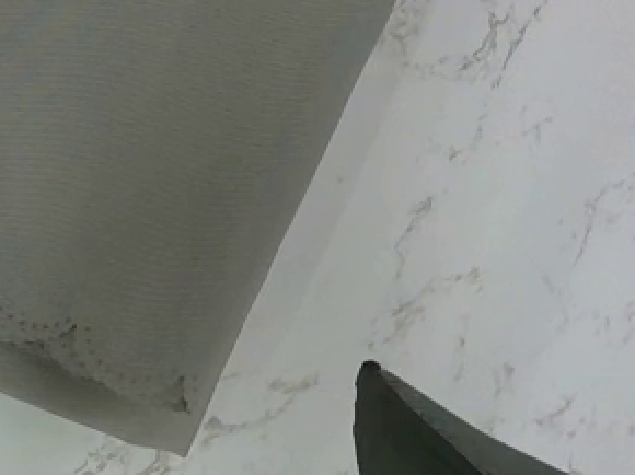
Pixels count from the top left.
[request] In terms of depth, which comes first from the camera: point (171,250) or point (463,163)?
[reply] point (171,250)
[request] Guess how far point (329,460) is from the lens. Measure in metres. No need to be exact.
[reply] 0.29 meters
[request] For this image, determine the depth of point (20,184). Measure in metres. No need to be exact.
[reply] 0.22 meters
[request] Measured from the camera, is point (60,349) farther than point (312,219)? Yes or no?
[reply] no
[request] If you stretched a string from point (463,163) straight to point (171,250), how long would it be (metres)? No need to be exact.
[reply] 0.11 meters
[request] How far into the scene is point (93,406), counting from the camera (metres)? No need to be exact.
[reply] 0.22 meters
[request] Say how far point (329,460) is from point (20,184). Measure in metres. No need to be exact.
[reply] 0.14 meters
